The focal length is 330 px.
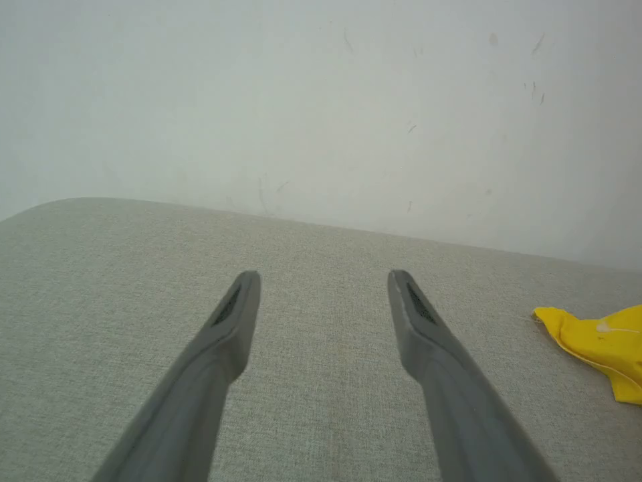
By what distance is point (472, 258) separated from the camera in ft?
1.320

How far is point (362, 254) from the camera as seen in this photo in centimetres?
37.5

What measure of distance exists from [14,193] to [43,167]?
10.3 centimetres

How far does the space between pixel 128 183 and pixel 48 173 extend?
158mm

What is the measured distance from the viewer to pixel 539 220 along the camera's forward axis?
1.837 ft

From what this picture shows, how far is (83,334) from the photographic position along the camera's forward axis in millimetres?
240

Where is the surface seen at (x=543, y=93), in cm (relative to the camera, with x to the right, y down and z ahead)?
(32.6, -21.6, 46.0)

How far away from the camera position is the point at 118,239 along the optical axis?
1.186 feet

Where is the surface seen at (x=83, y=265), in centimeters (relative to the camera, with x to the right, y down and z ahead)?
(-22.0, 2.3, 31.3)

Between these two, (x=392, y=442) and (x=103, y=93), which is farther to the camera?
(x=103, y=93)

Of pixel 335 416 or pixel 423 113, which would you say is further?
pixel 423 113

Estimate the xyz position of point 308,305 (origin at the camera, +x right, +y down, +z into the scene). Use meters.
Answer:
(-0.011, 0.055, 0.282)

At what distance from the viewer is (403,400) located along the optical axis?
212 mm

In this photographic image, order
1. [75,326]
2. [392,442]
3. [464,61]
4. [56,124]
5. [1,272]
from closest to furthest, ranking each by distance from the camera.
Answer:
[392,442] → [75,326] → [1,272] → [464,61] → [56,124]

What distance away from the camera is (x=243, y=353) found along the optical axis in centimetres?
8.7

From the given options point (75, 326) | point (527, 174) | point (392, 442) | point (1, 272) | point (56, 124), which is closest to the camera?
point (392, 442)

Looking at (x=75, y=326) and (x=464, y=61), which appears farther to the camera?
(x=464, y=61)

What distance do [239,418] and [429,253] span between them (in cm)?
28.4

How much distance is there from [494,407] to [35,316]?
12.30 inches

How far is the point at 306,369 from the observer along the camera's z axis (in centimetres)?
22.6

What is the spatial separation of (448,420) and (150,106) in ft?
2.023

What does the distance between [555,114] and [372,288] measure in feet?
1.366

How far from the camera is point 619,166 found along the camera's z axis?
1.631ft
